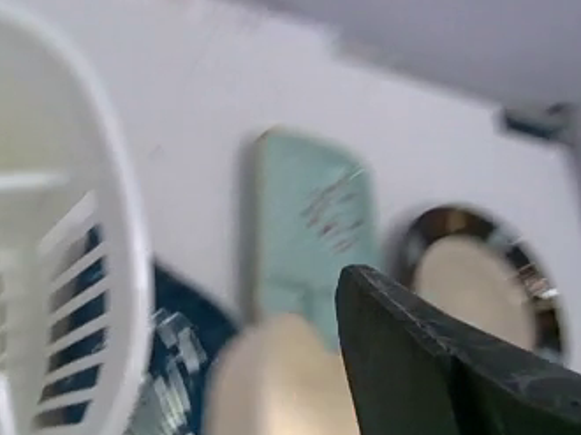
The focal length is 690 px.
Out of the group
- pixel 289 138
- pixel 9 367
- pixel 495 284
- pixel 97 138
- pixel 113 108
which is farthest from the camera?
pixel 495 284

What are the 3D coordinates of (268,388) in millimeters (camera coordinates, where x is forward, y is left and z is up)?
(269, 9, -65)

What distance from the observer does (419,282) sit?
747 millimetres

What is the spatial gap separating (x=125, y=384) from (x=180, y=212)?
28.9 cm

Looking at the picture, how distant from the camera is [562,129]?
41.58 inches

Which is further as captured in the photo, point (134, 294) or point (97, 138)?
point (97, 138)

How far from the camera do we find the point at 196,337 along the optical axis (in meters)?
0.562

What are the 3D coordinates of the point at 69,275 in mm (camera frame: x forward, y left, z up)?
(450, 148, -39)

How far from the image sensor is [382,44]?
865mm

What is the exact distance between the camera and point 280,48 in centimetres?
82.0

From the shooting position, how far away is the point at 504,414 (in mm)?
80

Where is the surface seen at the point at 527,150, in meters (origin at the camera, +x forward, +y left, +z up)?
(1.013, -0.319, 0.093)

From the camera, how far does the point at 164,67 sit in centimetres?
70.3

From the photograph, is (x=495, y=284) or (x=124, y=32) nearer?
(x=124, y=32)

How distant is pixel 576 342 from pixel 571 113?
0.340 meters

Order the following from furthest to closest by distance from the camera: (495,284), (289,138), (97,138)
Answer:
1. (495,284)
2. (289,138)
3. (97,138)

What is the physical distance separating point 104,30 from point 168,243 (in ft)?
0.774

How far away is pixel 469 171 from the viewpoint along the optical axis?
916 millimetres

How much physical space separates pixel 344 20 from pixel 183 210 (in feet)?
1.060

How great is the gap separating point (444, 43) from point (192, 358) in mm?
527

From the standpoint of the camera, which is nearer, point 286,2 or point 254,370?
point 254,370

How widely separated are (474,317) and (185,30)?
0.441 m

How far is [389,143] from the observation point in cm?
85.3
